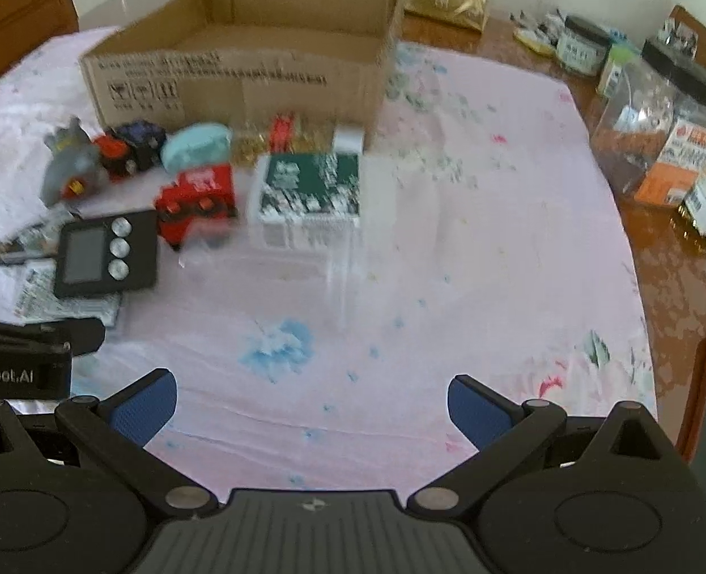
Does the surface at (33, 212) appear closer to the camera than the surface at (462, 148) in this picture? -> Yes.
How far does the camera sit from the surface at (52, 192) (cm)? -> 23.5 centimeters.
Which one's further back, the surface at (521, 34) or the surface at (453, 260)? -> The surface at (521, 34).
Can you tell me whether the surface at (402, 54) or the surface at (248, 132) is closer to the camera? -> The surface at (248, 132).
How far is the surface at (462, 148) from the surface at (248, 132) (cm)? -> 17.8 centimeters.
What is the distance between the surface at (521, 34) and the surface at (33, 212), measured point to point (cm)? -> 67.5 centimeters.
